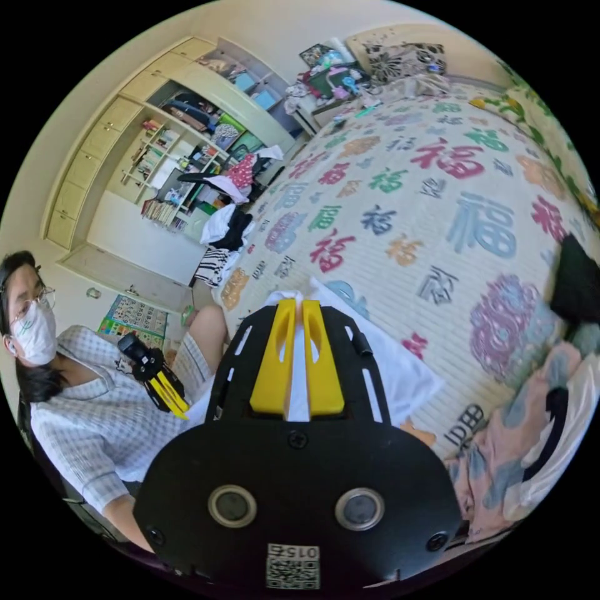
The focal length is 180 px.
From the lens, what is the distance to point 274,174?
202.0cm

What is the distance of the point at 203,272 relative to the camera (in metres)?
0.831

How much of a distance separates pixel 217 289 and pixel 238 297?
23.4 centimetres

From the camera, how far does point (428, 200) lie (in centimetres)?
28.2

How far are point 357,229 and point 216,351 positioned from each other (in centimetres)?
65.8

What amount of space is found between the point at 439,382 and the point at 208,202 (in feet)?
9.466

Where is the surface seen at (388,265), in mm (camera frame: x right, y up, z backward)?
(167, 74, -310)

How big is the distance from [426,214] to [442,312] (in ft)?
0.684

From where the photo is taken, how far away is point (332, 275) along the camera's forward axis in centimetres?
38.9

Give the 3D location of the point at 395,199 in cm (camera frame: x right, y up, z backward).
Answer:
(22.0, 24.6, -33.7)

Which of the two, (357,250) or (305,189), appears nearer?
(357,250)

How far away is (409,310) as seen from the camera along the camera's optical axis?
10.34 inches

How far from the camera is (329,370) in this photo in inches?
2.80

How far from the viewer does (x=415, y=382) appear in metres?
0.221

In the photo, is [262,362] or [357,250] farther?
[357,250]

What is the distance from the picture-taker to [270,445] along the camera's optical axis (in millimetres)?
42

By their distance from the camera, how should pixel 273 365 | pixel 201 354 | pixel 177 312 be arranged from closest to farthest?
pixel 273 365
pixel 201 354
pixel 177 312

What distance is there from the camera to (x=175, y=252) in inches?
91.37

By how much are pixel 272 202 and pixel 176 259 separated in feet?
8.221

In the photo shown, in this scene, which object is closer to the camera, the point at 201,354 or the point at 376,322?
the point at 376,322

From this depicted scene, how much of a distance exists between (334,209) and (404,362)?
1.413ft

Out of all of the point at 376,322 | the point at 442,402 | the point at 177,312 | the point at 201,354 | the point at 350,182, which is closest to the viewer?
the point at 442,402

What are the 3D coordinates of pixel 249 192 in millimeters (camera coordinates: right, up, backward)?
(-422, 898, -1217)
